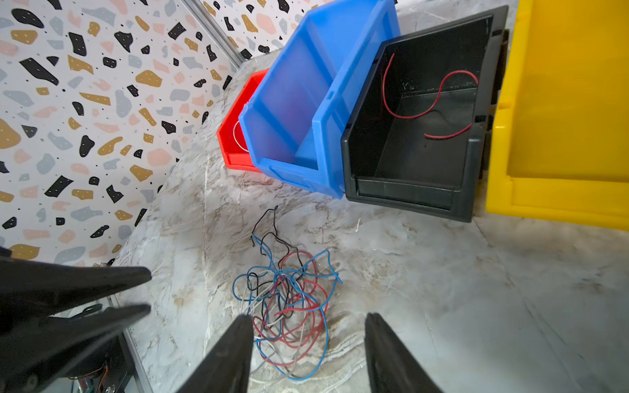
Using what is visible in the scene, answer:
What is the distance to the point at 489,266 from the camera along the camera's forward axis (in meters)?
0.20

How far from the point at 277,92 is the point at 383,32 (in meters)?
0.16

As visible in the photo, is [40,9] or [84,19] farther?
[84,19]

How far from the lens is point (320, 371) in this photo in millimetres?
224

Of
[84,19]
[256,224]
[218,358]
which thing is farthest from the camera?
[84,19]

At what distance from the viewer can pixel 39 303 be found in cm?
13.8

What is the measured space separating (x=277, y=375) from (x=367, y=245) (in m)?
0.16

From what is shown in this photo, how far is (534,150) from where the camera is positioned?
213 mm

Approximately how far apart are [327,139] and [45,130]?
0.70 metres

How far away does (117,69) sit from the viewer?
0.59m

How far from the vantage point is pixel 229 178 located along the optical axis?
475 mm

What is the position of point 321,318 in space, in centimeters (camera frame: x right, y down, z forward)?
(0.7, 12.2, 24.6)

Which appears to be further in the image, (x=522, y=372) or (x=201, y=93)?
(x=201, y=93)

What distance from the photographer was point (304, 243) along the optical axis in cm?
30.2

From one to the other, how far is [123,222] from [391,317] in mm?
764

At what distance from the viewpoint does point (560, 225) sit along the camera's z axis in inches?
7.24

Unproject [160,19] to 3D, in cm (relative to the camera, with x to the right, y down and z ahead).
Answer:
(-43.9, -47.2, 63.3)

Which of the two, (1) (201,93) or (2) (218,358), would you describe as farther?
(1) (201,93)

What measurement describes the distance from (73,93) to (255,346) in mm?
703

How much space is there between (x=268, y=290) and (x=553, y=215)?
284 millimetres

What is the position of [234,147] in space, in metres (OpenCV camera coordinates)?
(-0.155, -0.088, 0.437)

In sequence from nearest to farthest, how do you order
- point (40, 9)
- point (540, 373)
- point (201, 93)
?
1. point (540, 373)
2. point (40, 9)
3. point (201, 93)

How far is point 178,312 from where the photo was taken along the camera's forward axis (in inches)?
14.49
